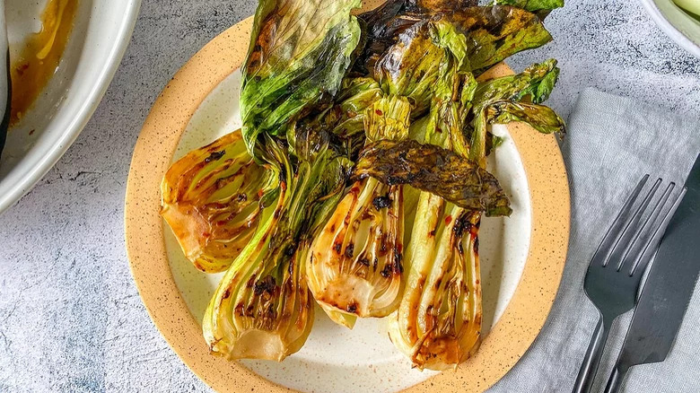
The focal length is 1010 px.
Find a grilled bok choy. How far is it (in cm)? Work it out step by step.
Location: (452, 221)
Edges: (423, 366), (490, 81)
Span in the image = sqrt((490 - 423)^2 + (366 - 81)^2) = 293 px
Actual span ≈ 13.5 cm
Depth = focal length * actual span / span in the image = 1010 * 13.5 / 293 = 46.5 cm
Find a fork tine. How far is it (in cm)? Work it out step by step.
Location: (617, 224)
Edges: (591, 265), (647, 174)
Span in the image = sqrt((647 - 591)^2 + (265 - 174)^2) = 107 px
Actual span ≈ 5.2 cm
Depth = focal length * actual span / span in the image = 1010 * 5.2 / 107 = 49.1 cm
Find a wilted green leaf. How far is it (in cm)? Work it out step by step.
Location: (434, 175)
Edges: (363, 152), (508, 200)
Span in the image = sqrt((508 - 363)^2 + (200 - 152)^2) = 153 px
Actual span ≈ 6.8 cm
Depth = focal length * actual span / span in the image = 1010 * 6.8 / 153 = 44.9 cm
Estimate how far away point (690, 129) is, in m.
0.501
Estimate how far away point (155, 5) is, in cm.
51.3
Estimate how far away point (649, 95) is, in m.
0.513
